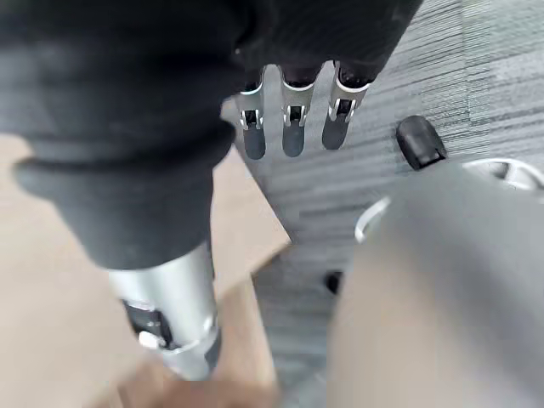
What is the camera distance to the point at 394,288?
0.173 meters

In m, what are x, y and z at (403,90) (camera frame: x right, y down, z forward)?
(0.290, -0.256, 0.540)

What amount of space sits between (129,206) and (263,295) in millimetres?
844

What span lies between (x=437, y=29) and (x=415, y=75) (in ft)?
0.272

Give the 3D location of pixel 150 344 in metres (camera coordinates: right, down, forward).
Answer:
(-0.039, 0.045, 0.089)

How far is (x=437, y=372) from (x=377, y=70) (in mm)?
143

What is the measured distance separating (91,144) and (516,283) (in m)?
0.209

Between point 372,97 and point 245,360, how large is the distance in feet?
2.785

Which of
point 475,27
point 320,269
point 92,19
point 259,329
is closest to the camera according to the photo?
point 92,19

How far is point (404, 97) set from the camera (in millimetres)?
542

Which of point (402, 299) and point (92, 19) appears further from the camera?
point (402, 299)

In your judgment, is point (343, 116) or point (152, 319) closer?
point (152, 319)

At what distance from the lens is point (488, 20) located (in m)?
0.455

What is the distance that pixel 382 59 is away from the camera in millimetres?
87

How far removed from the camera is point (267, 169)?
732 millimetres

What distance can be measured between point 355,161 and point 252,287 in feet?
1.663

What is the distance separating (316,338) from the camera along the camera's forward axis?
0.788 metres

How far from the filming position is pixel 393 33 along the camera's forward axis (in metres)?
0.075

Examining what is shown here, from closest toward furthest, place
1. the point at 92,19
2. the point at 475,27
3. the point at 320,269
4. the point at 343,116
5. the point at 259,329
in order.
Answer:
the point at 92,19 < the point at 343,116 < the point at 475,27 < the point at 320,269 < the point at 259,329

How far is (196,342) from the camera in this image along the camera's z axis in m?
0.095

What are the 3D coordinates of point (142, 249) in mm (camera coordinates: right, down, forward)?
(-27, 8, 58)

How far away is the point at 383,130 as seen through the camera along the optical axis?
0.573 m
